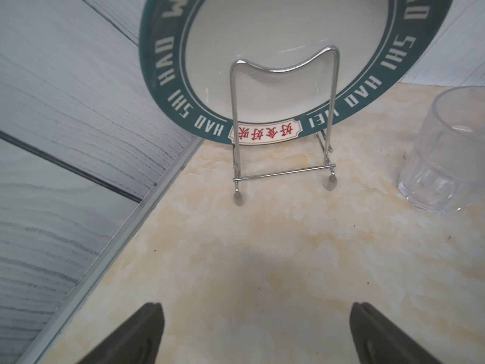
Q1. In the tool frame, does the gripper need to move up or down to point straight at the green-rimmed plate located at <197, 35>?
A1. To aim directly at the green-rimmed plate located at <197, 35>, the end effector must shift, in its own frame, up.

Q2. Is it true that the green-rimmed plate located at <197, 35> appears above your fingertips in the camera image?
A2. Yes.

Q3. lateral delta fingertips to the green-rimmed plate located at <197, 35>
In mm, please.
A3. 31 millimeters left to line up with the green-rimmed plate located at <197, 35>.

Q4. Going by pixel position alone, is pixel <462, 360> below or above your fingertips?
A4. Pixel <462, 360> appears below the fingertips in the image.

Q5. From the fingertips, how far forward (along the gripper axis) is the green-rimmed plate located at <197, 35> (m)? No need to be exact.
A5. Roughly 0.09 meters ahead of the tips.

